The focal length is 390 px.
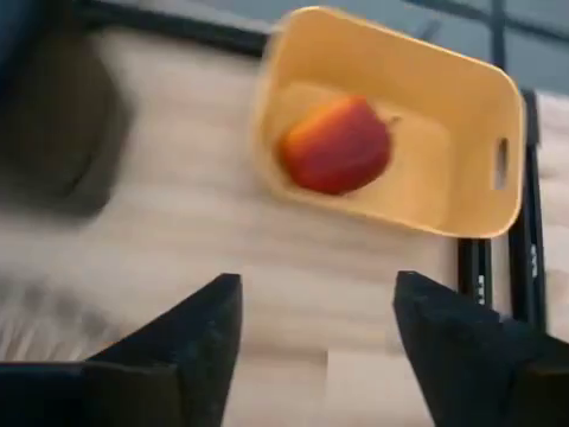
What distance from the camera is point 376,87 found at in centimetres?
34.2

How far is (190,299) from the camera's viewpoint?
8.6 centimetres

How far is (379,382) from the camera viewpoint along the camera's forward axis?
1.016 feet

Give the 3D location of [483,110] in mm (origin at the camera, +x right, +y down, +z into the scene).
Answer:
(168, -87, 323)

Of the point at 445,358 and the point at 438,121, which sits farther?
the point at 438,121

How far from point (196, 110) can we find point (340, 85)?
13.3 centimetres

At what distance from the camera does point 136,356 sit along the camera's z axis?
0.06 m

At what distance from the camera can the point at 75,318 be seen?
0.923 feet

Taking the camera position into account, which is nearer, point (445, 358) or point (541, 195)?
point (445, 358)

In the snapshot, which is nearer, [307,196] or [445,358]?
[445,358]

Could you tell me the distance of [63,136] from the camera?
0.753ft

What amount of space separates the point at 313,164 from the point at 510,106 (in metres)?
0.17

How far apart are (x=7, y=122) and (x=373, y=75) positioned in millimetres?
270

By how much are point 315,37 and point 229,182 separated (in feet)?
0.46

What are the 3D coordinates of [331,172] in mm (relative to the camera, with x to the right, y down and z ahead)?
(35, -30, 286)

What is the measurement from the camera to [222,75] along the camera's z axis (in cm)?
35.5

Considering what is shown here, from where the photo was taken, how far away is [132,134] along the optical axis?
1.071ft
